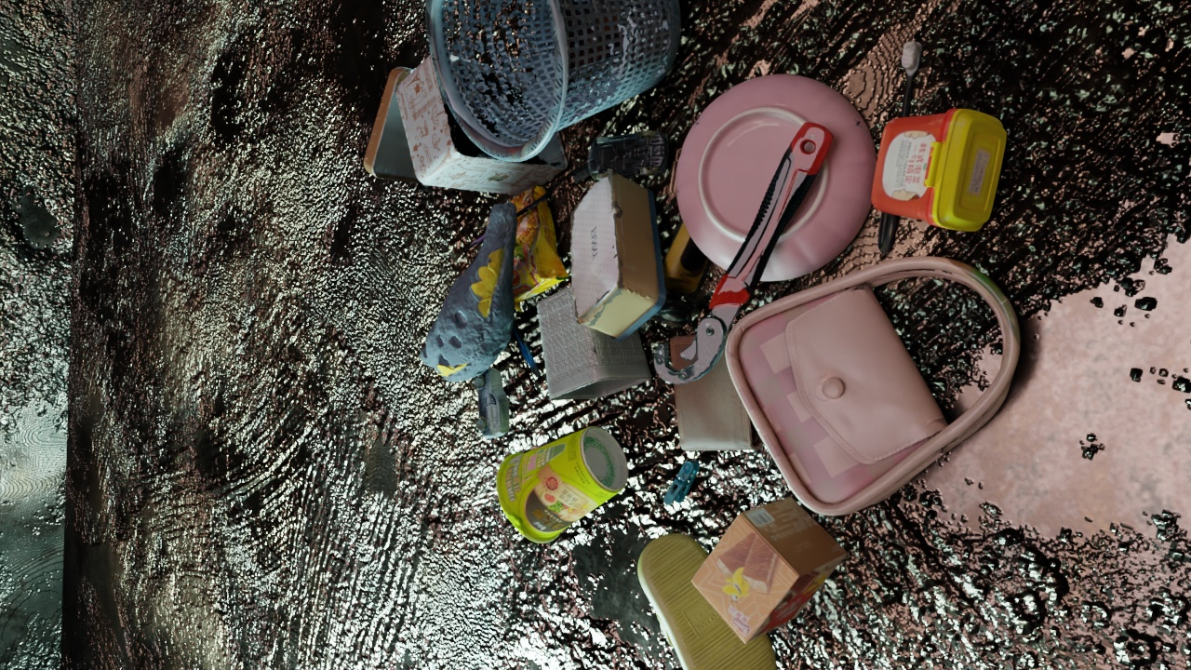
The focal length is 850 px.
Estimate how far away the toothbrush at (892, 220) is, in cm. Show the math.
Edges: (913, 40), (885, 256)
True size across the view ≈ 18.9 cm
Size in the image = √((913 - 885)² + (256 - 40)²) = 218 px
Distance = focal length · true size / size in the image = 850 · 18.9 / 218 = 73.7 cm
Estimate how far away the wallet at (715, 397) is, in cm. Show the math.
Edges: (723, 355), (723, 450)
True size across the view ≈ 9.7 cm
Size in the image = 450 - 355 = 95 px
Distance = focal length · true size / size in the image = 850 · 9.7 / 95 = 86.8 cm
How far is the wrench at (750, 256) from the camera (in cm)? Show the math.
Edges: (832, 136), (666, 382)
True size across the view ≈ 27.0 cm
Size in the image = √((832 - 666)² + (382 - 136)²) = 297 px
Distance = focal length · true size / size in the image = 850 · 27.0 / 297 = 77.3 cm
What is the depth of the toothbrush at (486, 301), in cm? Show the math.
Edges: (499, 248), (537, 377)
True size across the view ≈ 17.3 cm
Size in the image = √((537 - 499)² + (377 - 248)²) = 134 px
Distance = focal length · true size / size in the image = 850 · 17.3 / 134 = 109.7 cm
